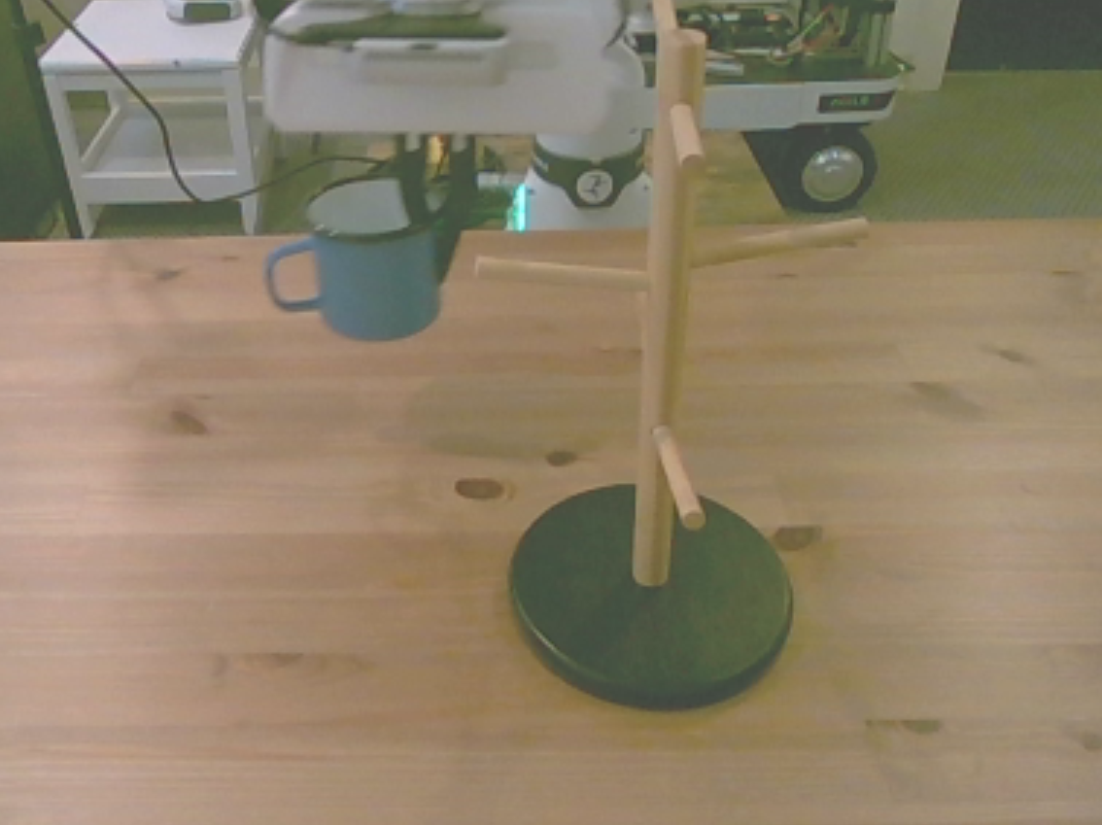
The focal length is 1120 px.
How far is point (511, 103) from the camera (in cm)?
65.1
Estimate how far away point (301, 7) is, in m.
0.629
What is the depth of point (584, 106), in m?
0.648
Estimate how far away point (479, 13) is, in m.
0.630
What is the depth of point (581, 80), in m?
0.642
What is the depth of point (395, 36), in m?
0.643
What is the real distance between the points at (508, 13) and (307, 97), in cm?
12.7
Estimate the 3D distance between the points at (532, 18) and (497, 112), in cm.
5.7
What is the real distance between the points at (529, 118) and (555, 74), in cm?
2.9
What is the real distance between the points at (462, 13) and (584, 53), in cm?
7.3
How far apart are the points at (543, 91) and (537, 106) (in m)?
0.009
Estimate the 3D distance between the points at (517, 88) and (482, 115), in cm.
2.5
